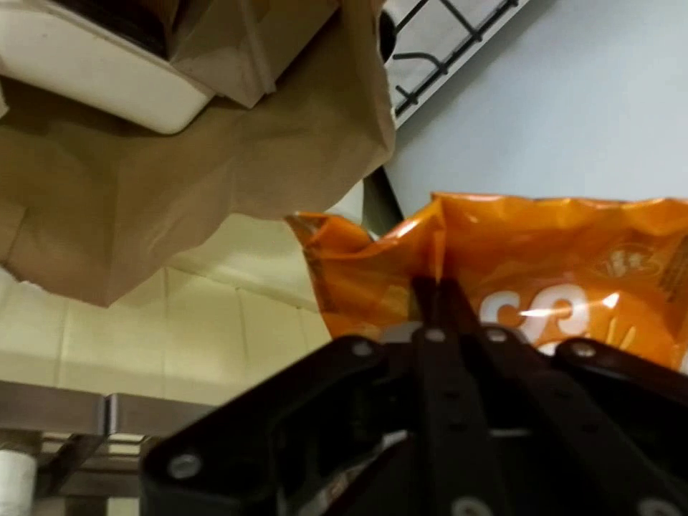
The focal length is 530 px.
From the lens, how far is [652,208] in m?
0.15

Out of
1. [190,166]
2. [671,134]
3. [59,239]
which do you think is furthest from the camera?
[671,134]

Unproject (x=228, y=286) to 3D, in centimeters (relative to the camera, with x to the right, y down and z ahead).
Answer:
(-12.5, 3.1, 56.5)

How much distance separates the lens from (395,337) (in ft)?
0.47

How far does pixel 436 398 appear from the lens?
9.6cm

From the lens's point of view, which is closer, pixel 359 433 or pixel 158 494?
pixel 158 494

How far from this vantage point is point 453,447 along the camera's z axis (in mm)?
82

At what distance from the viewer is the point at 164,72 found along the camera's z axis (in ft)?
1.23

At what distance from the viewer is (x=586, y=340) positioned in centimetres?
12.4

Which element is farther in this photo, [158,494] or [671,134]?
[671,134]

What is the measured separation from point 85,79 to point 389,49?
437mm

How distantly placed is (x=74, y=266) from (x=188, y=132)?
0.15 meters

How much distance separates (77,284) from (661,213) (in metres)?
0.33

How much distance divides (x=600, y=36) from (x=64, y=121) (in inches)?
26.10

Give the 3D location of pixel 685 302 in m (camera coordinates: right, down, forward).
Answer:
(0.103, 0.013, 0.161)

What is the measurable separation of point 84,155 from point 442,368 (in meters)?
0.38

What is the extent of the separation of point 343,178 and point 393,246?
16.2 centimetres

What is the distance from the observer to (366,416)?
0.402 ft

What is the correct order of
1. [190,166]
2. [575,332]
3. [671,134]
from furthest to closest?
[671,134], [190,166], [575,332]

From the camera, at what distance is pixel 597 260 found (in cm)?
16.2

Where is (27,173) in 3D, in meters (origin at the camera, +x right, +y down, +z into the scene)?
(-0.211, -0.057, 0.349)

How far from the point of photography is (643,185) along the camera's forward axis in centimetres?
64.6

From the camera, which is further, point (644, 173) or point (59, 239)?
point (644, 173)
